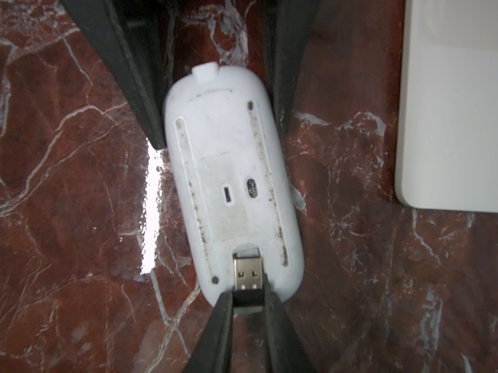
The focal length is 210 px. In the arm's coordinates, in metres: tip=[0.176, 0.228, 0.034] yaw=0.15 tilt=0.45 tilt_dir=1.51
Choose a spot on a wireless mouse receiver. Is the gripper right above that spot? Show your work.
Wireless mouse receiver: at (247, 274)
Where the gripper would land: (249, 303)
Gap right in the image ≈ -0.001 m
Gap up in the image ≈ 0.012 m
Image right, in the arm's axes = (cos(yaw), sin(yaw)) = (cos(0.15), sin(0.15)) = (0.989, 0.149)
Image up, in the arm's axes = (-sin(yaw), cos(yaw)) = (-0.149, 0.989)
Move = gap right × image right + gap up × image up = -0.001 × (0.989, 0.149) + 0.012 × (-0.149, 0.989) = (-0.003, 0.012) m
Goal = tip + move = (0.176, 0.228) + (-0.003, 0.012) = (0.173, 0.240) m
Length of the move = √((-0.003)² + 0.012²) = 0.012 m
Lined up (within 0.02 m)? 0.012 < 0.02, so yes
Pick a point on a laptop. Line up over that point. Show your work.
Laptop: at (477, 129)
Where the gripper would land: (249, 303)
Gap right in the image ≈ 0.130 m
Gap up in the image ≈ 0.079 m
Image right, in the arm's axes = (cos(yaw), sin(yaw)) = (cos(0.15), sin(0.15)) = (0.989, 0.149)
Image up, in the arm's axes = (-sin(yaw), cos(yaw)) = (-0.149, 0.989)
Move = gap right × image right + gap up × image up = 0.130 × (0.989, 0.149) + 0.079 × (-0.149, 0.989) = (0.117, 0.098) m
Goal = tip + move = (0.176, 0.228) + (0.117, 0.098) = (0.293, 0.326) m
Length of the move = √(0.117² + 0.098²) = 0.153 m
Lined up before moving (within 0.02 m)? 0.153 ≥ 0.02, so no
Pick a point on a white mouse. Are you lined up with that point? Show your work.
White mouse: at (229, 154)
Where the gripper would land: (249, 303)
Gap right in the image ≈ -0.010 m
Gap up in the image ≈ 0.062 m
Image right, in the arm's axes = (cos(yaw), sin(yaw)) = (cos(0.15), sin(0.15)) = (0.989, 0.149)
Image up, in the arm's axes = (-sin(yaw), cos(yaw)) = (-0.149, 0.989)
Move = gap right × image right + gap up × image up = -0.010 × (0.989, 0.149) + 0.062 × (-0.149, 0.989) = (-0.019, 0.060) m
Goal = tip + move = (0.176, 0.228) + (-0.019, 0.060) = (0.157, 0.288) m
Length of the move = √((-0.019)² + 0.060²) = 0.063 m
Lined up (within 0.02 m)? 0.063 ≥ 0.02, so no
